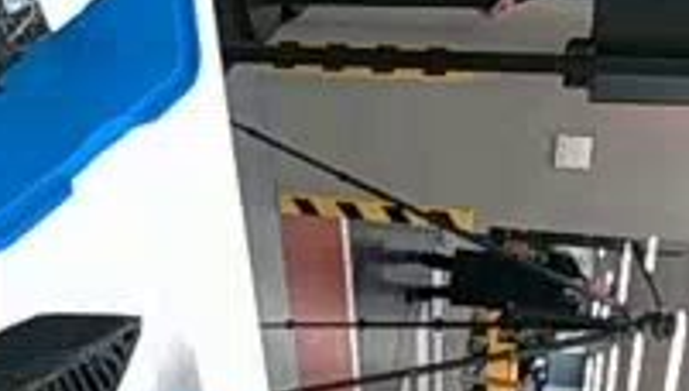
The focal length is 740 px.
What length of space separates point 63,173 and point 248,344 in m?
0.51

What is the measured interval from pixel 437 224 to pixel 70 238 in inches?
91.98

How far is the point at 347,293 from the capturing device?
414.1 cm

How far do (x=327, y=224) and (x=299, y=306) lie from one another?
1.507ft

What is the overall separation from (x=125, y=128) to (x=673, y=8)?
1.56 m

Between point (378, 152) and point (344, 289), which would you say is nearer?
point (378, 152)

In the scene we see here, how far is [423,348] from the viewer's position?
6080mm

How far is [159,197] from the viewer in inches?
25.56

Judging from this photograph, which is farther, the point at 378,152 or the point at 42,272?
the point at 378,152

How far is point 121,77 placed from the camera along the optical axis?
0.49 metres

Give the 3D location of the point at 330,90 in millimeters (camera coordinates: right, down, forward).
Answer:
(-47, -398, 2789)

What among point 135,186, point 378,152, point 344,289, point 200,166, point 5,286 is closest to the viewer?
point 5,286

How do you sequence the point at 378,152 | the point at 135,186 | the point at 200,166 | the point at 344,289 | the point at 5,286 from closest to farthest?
1. the point at 5,286
2. the point at 135,186
3. the point at 200,166
4. the point at 378,152
5. the point at 344,289

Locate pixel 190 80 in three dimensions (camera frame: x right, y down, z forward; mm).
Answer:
(-105, -80, 513)

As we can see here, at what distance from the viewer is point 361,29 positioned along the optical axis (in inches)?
112.00

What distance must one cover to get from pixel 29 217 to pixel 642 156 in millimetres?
2522

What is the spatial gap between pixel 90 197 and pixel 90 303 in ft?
0.26

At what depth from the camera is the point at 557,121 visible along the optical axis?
102.36 inches

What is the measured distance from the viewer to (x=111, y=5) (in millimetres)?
493

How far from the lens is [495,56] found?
1751 mm

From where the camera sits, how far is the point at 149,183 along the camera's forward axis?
0.63 metres

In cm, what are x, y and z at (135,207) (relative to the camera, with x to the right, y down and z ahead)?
(-16.7, 0.8, 61.6)

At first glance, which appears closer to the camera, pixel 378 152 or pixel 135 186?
pixel 135 186
